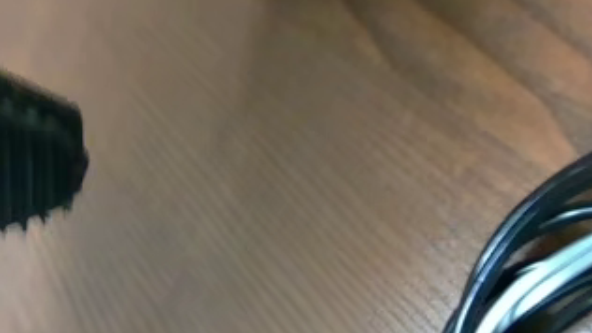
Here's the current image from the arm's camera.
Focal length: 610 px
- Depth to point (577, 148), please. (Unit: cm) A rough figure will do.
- It's 15 centimetres away.
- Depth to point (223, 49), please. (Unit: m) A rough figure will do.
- 0.25 metres.
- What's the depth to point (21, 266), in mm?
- It's 339 millimetres away.
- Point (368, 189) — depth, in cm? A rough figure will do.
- Maybe 19 centimetres.
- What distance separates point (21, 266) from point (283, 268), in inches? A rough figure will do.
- Roughly 8 inches in a straight line.
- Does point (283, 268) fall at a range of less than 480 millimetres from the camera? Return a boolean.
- true
